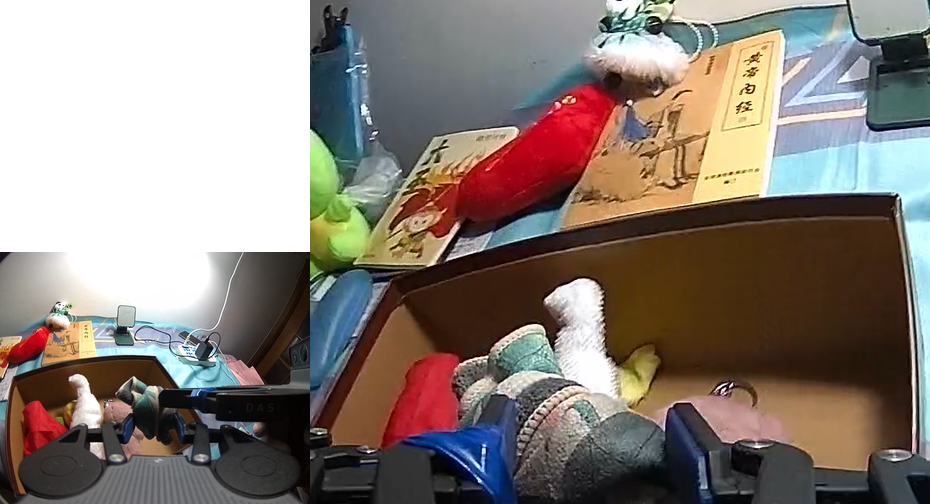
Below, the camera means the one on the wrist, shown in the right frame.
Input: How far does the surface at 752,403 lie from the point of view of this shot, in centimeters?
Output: 34.6 cm
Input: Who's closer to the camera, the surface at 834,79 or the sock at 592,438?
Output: the sock at 592,438
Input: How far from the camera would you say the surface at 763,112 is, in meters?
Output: 0.519 m
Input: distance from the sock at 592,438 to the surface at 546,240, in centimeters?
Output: 23.2 cm
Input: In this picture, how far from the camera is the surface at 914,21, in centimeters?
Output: 42.9 cm
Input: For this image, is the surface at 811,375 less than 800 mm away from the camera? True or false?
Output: true
